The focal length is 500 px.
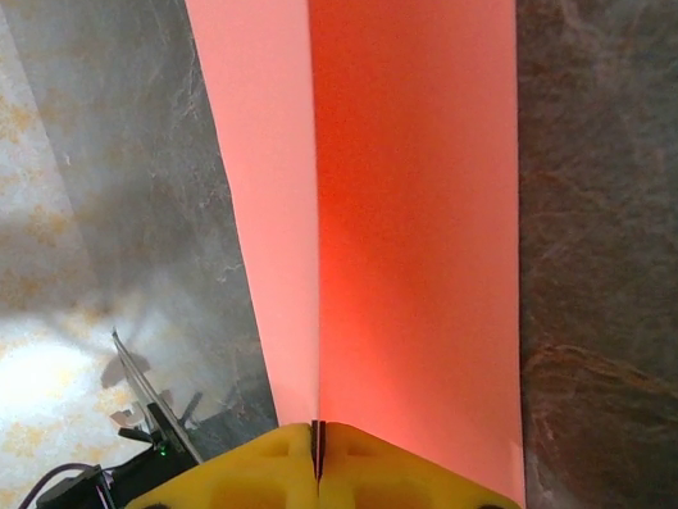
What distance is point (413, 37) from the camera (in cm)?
7.8

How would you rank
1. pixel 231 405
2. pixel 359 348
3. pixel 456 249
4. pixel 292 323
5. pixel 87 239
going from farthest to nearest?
pixel 87 239 > pixel 231 405 > pixel 292 323 > pixel 359 348 > pixel 456 249

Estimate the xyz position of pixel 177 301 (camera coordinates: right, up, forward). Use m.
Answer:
(-0.092, -0.027, 0.283)

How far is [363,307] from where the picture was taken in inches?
4.41

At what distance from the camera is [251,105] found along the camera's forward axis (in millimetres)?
130

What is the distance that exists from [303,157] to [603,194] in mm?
72

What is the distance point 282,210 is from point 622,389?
0.092 m

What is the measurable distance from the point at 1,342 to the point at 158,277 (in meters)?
0.500

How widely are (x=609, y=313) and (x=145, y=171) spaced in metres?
0.225

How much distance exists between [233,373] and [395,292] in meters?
0.152

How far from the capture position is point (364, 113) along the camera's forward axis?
0.301 feet

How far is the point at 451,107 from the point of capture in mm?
76

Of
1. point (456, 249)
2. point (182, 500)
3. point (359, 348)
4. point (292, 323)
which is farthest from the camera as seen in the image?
point (292, 323)

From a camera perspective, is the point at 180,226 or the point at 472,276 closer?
the point at 472,276

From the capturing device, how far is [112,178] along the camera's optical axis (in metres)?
0.325

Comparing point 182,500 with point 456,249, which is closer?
point 182,500

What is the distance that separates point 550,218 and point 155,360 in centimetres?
43.2

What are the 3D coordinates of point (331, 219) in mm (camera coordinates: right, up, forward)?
(-2, 8, 110)

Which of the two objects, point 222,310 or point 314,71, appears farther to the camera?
point 222,310

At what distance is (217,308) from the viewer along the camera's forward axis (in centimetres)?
21.9

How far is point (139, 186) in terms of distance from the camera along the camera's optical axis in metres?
0.268

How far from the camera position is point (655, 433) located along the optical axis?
0.218 ft

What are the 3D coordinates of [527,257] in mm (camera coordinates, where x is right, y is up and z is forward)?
(28, 0, 74)
